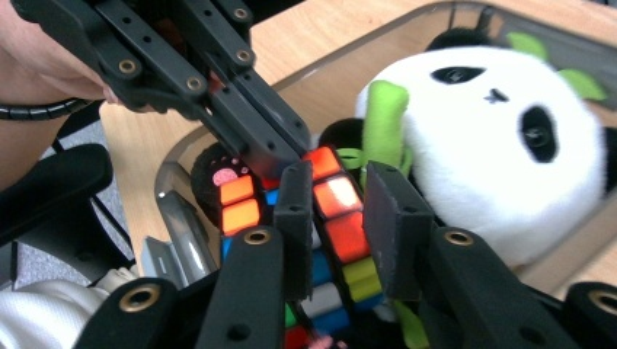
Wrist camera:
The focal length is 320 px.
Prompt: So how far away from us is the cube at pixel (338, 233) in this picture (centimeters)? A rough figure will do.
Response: Estimated at 10 cm.

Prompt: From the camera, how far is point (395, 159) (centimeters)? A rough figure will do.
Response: It's 14 cm away.

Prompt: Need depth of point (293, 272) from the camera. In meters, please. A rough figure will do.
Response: Somewhere near 0.08 m.

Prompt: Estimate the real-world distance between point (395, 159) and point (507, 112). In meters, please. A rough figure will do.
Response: ~0.06 m

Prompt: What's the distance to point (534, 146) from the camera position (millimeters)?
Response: Roughly 150 mm.

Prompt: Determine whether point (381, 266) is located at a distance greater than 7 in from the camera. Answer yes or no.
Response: No

